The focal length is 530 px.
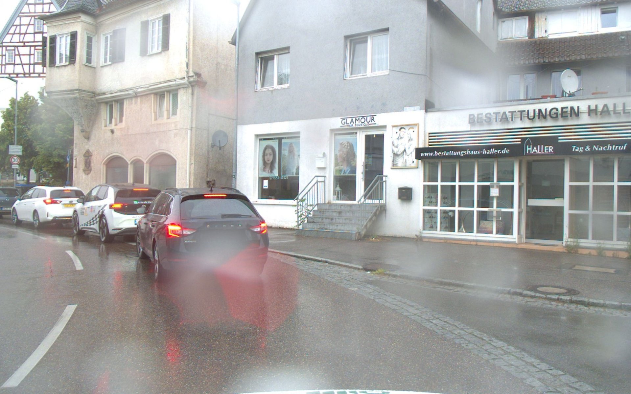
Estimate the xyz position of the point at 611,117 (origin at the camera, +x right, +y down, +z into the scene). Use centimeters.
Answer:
(715, -179, 1304)

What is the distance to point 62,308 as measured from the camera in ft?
22.1

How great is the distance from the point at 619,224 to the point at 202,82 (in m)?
15.7

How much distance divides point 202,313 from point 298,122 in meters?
11.3

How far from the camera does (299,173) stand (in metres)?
18.4

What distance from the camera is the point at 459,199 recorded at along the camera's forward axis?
14.8 meters

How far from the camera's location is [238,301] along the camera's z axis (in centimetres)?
765

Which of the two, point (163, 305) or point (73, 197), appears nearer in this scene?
point (163, 305)

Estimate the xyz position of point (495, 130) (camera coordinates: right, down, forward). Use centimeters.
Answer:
(484, -167, 1468)

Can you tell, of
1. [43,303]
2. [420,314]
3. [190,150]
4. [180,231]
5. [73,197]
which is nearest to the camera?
[420,314]

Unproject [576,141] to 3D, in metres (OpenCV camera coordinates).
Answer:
(6.51, -1.28, 13.51)

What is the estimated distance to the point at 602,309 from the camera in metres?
7.36

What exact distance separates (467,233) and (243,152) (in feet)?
29.7

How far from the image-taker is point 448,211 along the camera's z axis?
51.2 ft

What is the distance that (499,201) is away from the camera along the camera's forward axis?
1481 cm

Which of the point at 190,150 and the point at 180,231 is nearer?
the point at 180,231

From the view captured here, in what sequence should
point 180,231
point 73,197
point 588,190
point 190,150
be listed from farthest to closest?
point 190,150 → point 73,197 → point 588,190 → point 180,231

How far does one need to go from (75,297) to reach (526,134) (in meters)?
11.6

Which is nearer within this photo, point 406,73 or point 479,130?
point 479,130

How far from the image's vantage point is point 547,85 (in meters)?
23.1

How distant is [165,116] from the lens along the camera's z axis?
75.3 feet

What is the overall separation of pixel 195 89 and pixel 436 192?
1120cm

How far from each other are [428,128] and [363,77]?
2.86 m
